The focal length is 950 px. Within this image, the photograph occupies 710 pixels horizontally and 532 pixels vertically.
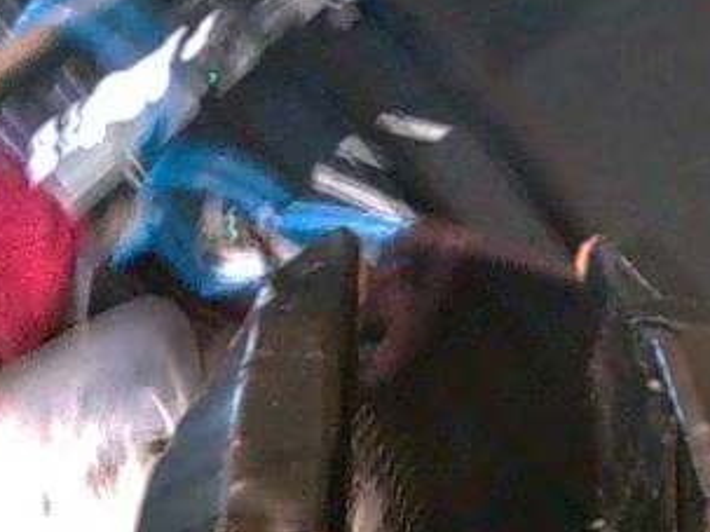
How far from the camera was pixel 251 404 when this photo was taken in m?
0.08

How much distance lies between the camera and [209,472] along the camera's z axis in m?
0.07

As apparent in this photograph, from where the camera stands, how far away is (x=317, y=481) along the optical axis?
0.07 meters

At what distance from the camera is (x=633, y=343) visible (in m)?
0.09

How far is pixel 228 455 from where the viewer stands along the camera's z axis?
0.239ft

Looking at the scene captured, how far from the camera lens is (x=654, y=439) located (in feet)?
0.26

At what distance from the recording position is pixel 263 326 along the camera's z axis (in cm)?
8.6

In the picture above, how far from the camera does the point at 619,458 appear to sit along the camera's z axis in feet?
0.28
